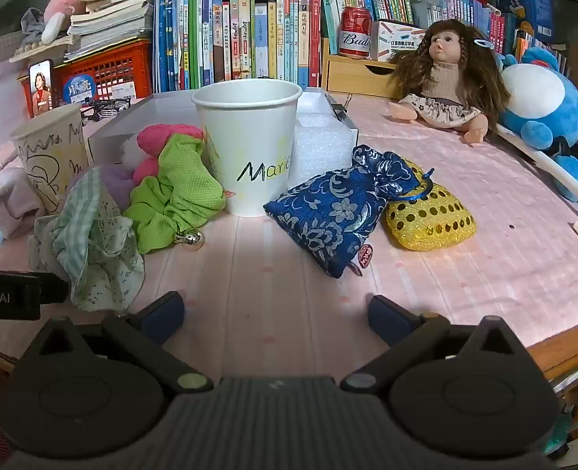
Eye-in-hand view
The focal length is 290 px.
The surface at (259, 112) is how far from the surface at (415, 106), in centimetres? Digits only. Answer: 38.9
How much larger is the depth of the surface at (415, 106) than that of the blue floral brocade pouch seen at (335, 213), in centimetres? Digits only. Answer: 25.4
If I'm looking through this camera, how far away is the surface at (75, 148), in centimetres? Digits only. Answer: 18.4
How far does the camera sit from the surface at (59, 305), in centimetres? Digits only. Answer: 13.4
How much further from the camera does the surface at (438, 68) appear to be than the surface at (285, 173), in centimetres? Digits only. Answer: 20.1
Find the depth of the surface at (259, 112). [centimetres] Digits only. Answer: 15.6
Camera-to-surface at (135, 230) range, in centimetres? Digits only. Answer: 16.6
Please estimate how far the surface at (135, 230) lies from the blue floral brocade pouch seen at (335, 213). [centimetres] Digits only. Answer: 12.6
